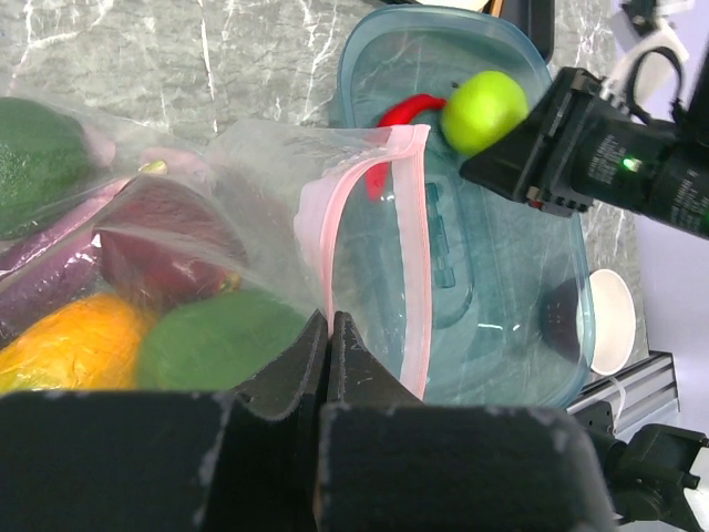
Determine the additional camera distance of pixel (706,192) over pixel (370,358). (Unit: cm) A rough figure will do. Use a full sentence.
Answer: The difference in camera distance, pixel (706,192) minus pixel (370,358), is 14 cm.
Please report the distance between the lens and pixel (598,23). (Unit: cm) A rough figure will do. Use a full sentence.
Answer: Relative to the camera, pixel (598,23) sits at a depth of 61 cm.
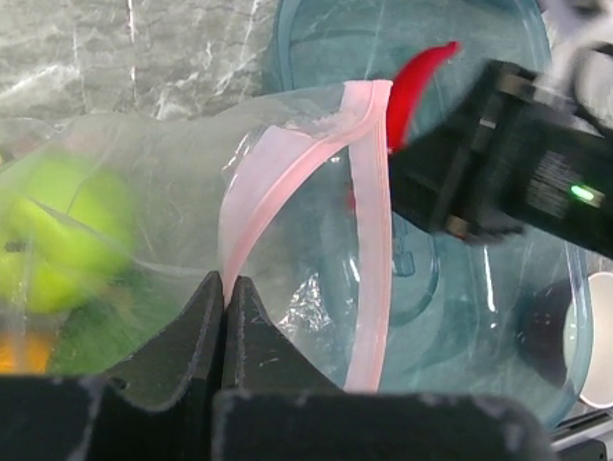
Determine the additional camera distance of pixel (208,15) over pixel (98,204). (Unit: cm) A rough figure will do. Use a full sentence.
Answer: The difference in camera distance, pixel (208,15) minus pixel (98,204), is 9 cm.
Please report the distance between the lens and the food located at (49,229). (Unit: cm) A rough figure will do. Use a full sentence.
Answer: Relative to the camera, the food located at (49,229) sits at a depth of 25 cm.
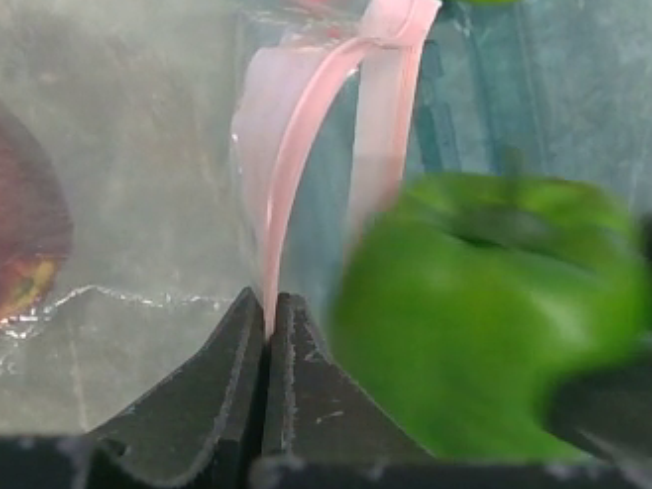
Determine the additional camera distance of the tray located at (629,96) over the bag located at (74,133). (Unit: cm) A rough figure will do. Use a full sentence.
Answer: The difference in camera distance, the tray located at (629,96) minus the bag located at (74,133), is 19 cm.
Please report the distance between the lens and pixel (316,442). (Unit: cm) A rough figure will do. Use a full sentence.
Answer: Relative to the camera, pixel (316,442) sits at a depth of 8 cm.
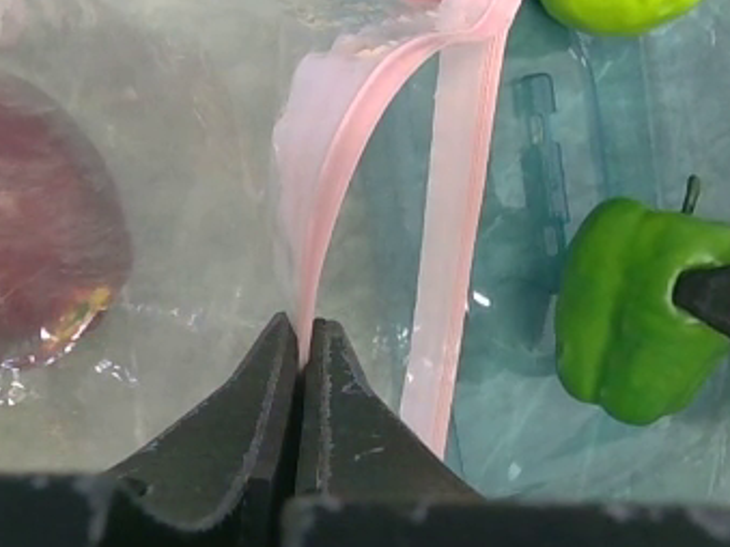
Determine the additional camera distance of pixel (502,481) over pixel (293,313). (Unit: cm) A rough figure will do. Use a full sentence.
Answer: The difference in camera distance, pixel (502,481) minus pixel (293,313), is 27 cm.
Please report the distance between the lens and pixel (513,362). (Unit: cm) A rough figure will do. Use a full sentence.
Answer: Relative to the camera, pixel (513,362) sits at a depth of 40 cm.
